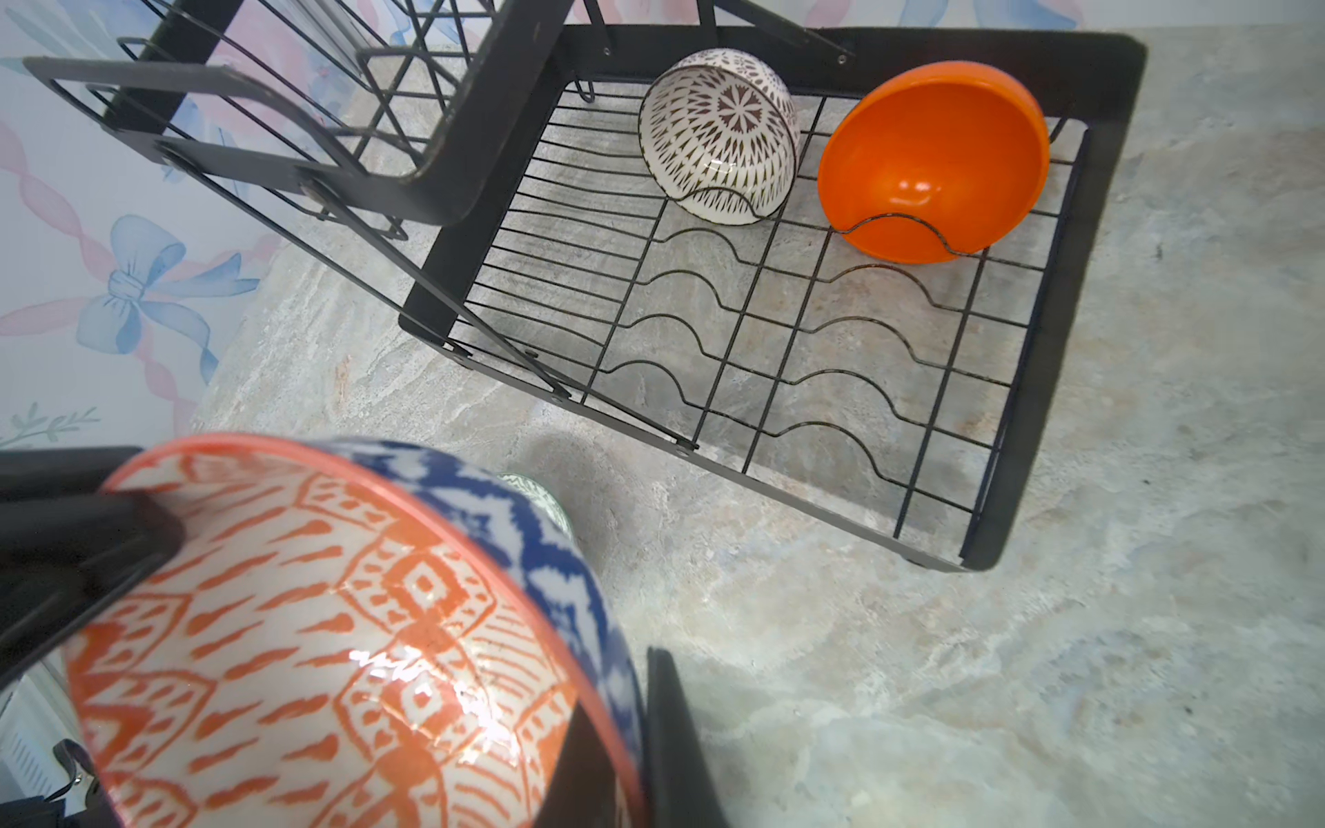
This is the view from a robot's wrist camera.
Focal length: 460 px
**If you stood in front of the camera, facing it, which way, right or left, would you turn your head to look straight at the orange bowl located at (932, 161)?**
left

**Of the two sideways gaps around the orange bowl located at (932, 161), is the gap to the left border the smaller one?**
no

